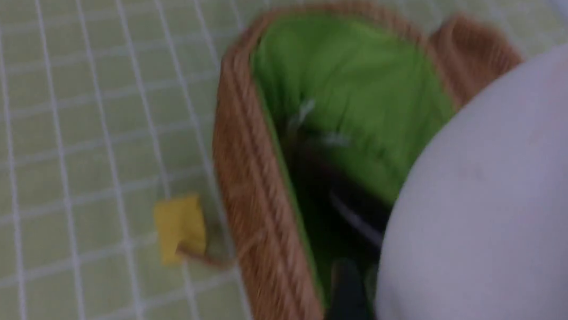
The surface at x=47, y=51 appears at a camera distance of forty-eight centimetres.
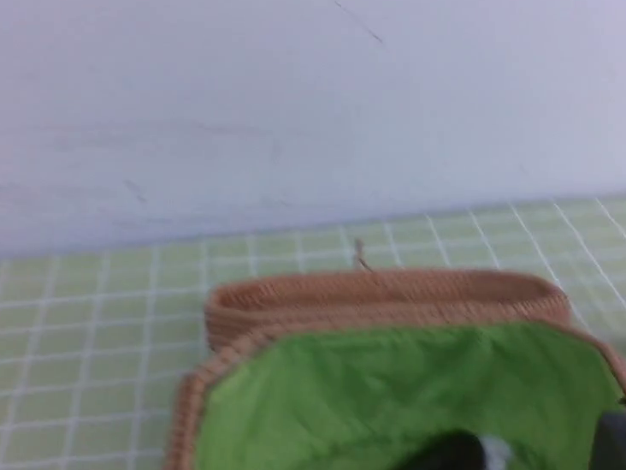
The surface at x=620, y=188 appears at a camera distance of eighty-one centimetres.
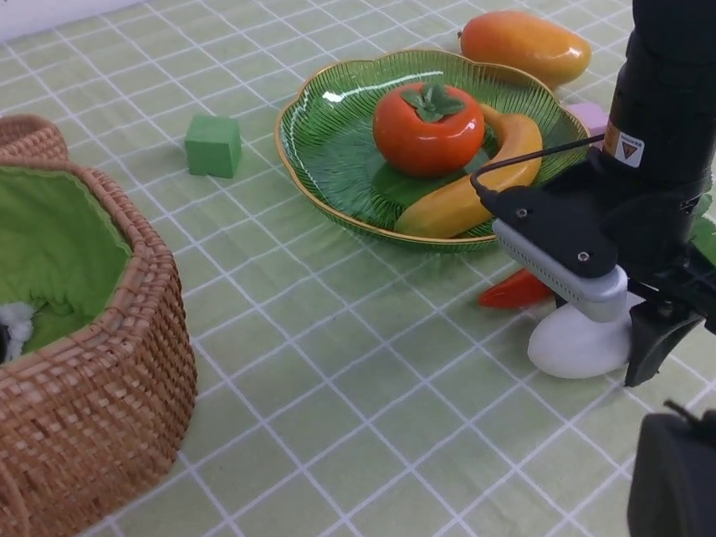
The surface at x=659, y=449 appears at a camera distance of ten centimetres.
